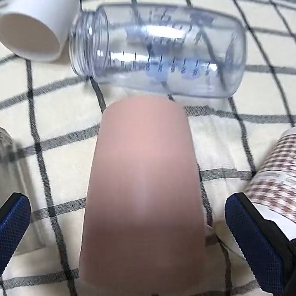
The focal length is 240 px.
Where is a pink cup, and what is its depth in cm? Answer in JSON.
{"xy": [142, 194], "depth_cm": 11.4}
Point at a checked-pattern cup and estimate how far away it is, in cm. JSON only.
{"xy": [294, 179], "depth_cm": 11.9}
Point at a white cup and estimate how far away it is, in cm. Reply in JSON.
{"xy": [37, 19], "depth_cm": 16.2}
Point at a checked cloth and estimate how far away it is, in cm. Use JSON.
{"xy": [267, 105], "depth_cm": 19.6}
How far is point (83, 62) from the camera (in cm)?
16.3
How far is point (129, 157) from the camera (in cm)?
12.4
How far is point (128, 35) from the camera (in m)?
0.149
